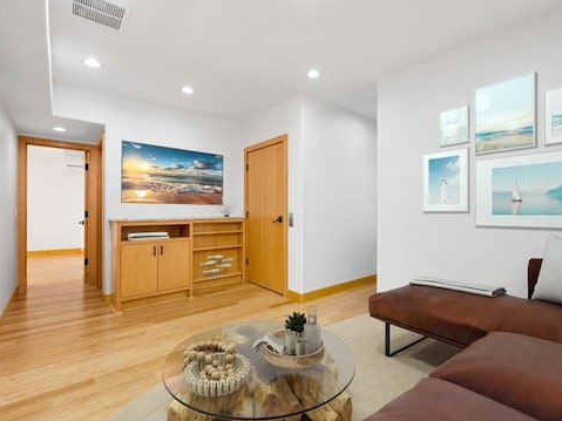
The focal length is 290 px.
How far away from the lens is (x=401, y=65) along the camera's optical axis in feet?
9.61

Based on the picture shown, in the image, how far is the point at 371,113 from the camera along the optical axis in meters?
4.34

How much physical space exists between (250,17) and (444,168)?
210cm

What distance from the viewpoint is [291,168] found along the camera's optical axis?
12.6 feet

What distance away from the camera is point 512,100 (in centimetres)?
226

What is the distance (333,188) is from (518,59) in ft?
7.49

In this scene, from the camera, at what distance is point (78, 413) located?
1669mm

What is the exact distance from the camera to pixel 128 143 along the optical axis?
3785 mm

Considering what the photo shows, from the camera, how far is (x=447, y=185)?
8.64 feet

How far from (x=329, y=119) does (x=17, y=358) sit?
401 centimetres

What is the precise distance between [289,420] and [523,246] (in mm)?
2139

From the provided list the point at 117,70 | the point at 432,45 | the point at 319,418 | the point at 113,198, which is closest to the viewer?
the point at 319,418

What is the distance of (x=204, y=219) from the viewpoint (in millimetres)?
4042

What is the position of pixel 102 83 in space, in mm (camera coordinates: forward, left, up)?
(3381, 2043, 1457)

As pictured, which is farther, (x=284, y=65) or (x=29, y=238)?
(x=29, y=238)

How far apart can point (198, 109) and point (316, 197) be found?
216 centimetres

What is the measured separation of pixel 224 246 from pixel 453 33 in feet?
12.2

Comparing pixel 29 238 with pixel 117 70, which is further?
pixel 29 238

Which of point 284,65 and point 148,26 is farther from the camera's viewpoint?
point 284,65

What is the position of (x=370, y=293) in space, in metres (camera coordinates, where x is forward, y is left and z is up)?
(3.92, -1.22, -1.14)

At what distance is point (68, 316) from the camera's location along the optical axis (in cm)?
318

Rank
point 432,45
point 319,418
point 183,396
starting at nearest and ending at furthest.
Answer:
point 183,396, point 319,418, point 432,45

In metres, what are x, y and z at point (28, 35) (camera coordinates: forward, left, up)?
(1.93, 1.64, 1.14)
